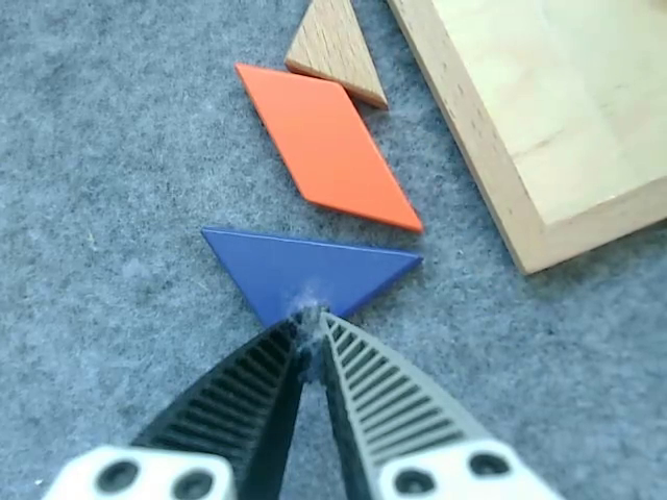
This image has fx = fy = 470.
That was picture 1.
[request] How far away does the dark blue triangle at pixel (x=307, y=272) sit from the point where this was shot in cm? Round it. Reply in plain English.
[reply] Estimated at 13 centimeters.
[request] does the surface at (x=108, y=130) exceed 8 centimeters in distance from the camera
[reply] Yes
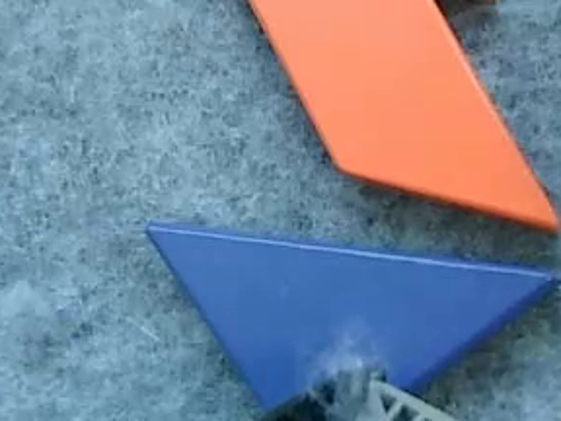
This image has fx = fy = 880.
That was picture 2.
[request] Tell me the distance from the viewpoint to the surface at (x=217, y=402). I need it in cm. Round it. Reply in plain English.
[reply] 15 centimeters or so.
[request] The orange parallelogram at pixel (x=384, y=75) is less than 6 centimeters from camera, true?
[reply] No
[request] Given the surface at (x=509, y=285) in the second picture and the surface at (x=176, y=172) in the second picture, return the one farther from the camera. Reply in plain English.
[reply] It's the surface at (x=176, y=172) in the second picture.
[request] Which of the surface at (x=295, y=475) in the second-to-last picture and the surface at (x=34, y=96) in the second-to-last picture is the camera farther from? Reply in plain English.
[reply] The surface at (x=34, y=96) in the second-to-last picture is further.
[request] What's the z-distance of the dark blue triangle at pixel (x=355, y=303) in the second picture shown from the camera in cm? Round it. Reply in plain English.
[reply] About 13 centimeters.
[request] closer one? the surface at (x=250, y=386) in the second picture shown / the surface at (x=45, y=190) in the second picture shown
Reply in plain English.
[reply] The surface at (x=250, y=386) in the second picture shown.
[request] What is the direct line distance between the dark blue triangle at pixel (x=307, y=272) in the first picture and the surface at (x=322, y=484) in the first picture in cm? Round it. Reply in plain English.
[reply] Best guess: 6 centimeters.
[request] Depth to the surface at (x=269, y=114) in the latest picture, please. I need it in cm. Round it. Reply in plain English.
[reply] Close to 15 centimeters.
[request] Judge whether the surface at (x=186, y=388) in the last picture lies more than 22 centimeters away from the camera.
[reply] No
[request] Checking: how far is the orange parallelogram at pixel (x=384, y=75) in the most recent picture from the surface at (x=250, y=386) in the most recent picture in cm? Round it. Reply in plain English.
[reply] Roughly 5 centimeters.
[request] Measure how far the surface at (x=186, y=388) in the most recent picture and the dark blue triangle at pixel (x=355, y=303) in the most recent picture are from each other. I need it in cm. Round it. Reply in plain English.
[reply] Approximately 4 centimeters.
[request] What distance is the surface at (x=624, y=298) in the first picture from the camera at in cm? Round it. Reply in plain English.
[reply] 12 centimeters or so.
